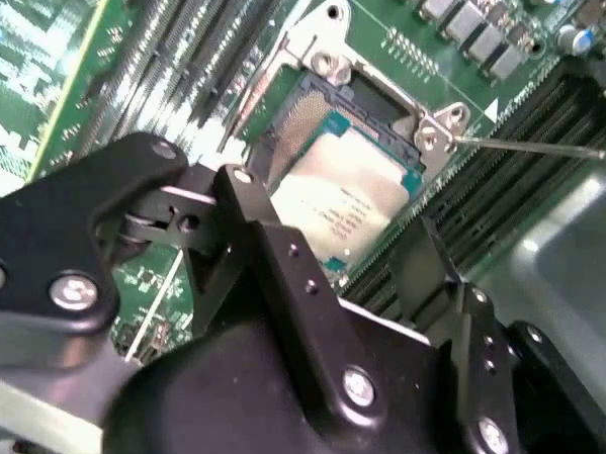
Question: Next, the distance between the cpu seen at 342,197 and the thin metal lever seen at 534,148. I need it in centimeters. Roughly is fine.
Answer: I'd say 6 centimeters.

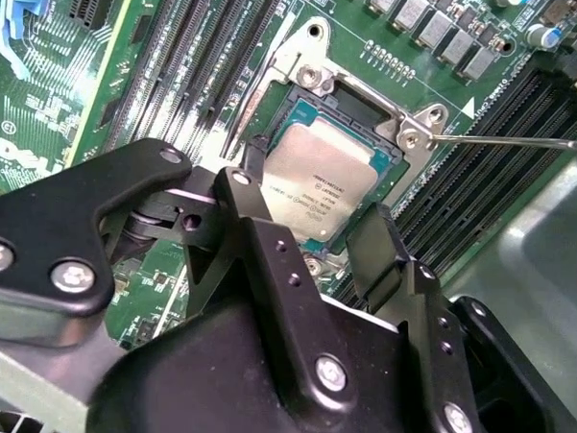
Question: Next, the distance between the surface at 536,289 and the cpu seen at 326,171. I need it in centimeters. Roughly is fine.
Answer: I'd say 10 centimeters.

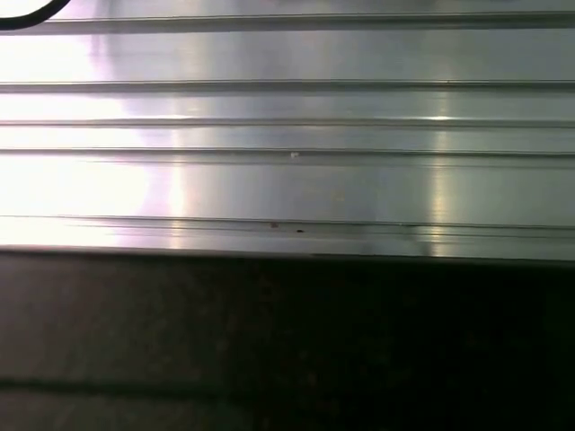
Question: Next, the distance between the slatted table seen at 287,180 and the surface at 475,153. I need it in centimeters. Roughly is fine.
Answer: I'd say 11 centimeters.

